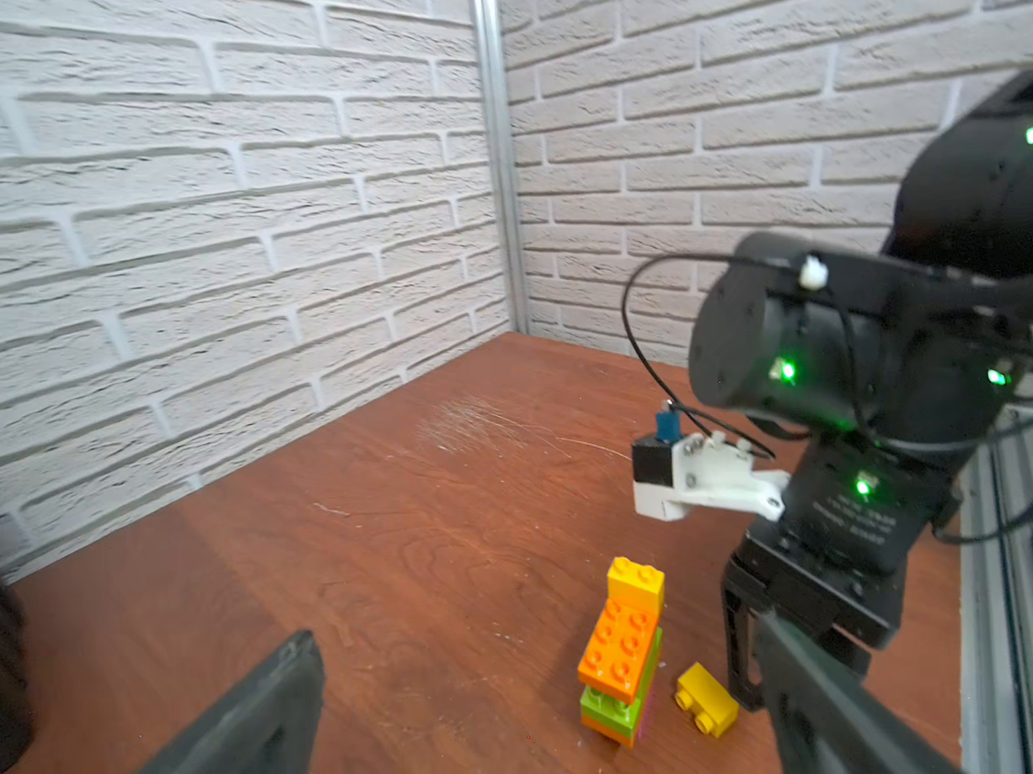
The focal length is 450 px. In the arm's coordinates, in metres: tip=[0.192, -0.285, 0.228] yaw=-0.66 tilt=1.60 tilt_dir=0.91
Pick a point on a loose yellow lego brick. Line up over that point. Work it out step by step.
Loose yellow lego brick: at (707, 700)
Where the gripper would land: below the image
Error right in the image ≈ 0.085 m
Error up in the image ≈ 0.109 m
Image right, in the arm's axes = (cos(yaw), sin(yaw)) = (cos(-0.66), sin(-0.66)) = (0.790, -0.613)
Image up, in the arm's axes = (-sin(yaw), cos(yaw)) = (0.613, 0.790)
Move = error right × image right + error up × image up = 0.085 × (0.790, -0.613) + 0.109 × (0.613, 0.790) = (0.134, 0.034) m
New position = tip + move = (0.192, -0.285) + (0.134, 0.034) = (0.326, -0.251) m
Length of the move = √(0.134² + 0.034²) = 0.138 m
Already lined up (within 0.02 m)? 0.138 ≥ 0.02, so no
